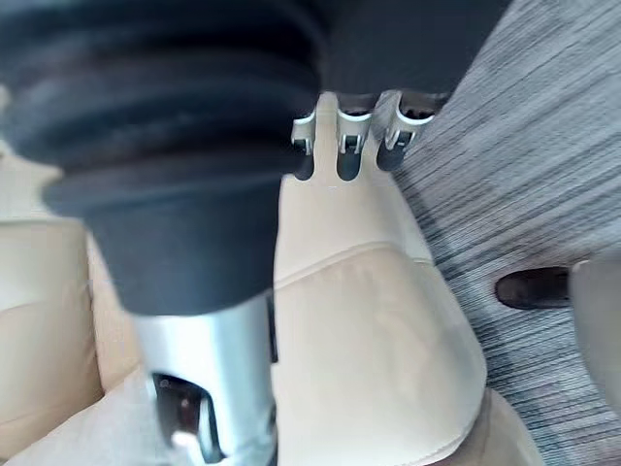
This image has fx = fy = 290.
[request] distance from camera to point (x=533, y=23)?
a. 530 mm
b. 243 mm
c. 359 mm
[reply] a
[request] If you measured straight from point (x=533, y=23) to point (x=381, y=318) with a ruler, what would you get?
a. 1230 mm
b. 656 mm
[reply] b
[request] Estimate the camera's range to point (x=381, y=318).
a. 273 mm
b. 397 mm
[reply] a
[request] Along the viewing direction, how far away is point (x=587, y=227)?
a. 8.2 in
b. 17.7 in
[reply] b
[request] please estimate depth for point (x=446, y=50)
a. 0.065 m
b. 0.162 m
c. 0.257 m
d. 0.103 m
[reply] a
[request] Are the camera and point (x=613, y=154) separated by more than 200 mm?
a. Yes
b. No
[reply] a
